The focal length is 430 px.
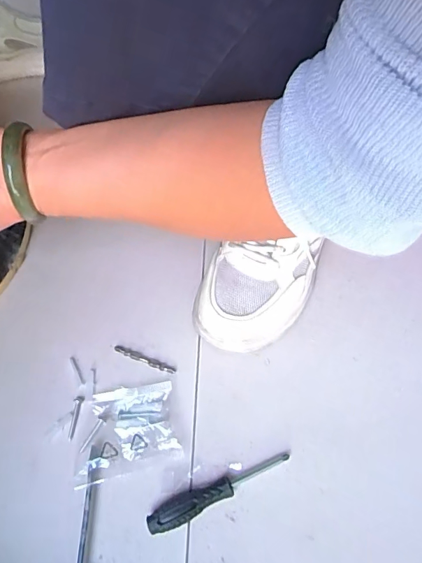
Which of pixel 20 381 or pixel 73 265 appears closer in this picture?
pixel 20 381

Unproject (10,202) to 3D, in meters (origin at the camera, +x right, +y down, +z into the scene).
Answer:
(-0.134, -0.053, 0.287)

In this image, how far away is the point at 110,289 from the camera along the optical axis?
44.6 cm

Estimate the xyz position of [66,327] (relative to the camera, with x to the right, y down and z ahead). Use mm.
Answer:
(-145, 46, 428)

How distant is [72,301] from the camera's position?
44.0 cm

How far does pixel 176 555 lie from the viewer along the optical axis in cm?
34.5

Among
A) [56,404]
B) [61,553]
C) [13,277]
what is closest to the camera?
[61,553]

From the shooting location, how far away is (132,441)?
0.365m

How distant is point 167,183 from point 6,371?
278 mm

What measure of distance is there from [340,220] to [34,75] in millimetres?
551

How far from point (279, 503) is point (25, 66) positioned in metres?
0.591

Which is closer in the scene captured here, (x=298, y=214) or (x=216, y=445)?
(x=298, y=214)

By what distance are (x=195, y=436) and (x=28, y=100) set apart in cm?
49.6

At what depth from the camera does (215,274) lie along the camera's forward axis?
40.0 cm

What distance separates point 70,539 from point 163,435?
106 mm

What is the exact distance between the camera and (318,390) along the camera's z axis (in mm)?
408

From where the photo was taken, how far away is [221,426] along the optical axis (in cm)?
39.0

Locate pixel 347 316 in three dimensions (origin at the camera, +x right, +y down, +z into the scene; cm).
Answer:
(14.0, 3.6, 43.9)

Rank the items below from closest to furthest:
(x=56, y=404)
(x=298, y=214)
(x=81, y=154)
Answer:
(x=298, y=214) < (x=81, y=154) < (x=56, y=404)

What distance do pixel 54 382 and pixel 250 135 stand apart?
0.302 metres

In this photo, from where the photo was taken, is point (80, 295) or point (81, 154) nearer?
point (81, 154)

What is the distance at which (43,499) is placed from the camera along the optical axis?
35.9 centimetres

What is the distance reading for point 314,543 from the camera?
356 millimetres
